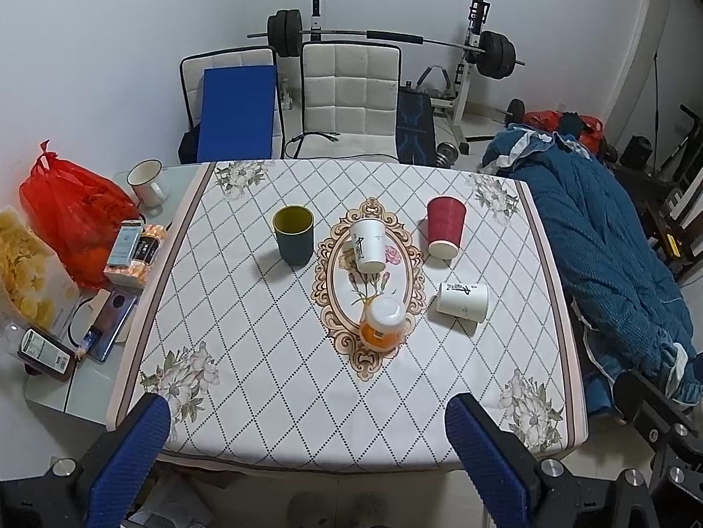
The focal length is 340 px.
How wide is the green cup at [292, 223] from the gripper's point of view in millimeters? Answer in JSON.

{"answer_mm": 67}

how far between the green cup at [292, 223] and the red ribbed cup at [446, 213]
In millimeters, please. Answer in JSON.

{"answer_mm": 310}

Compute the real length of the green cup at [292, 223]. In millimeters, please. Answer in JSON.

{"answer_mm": 115}

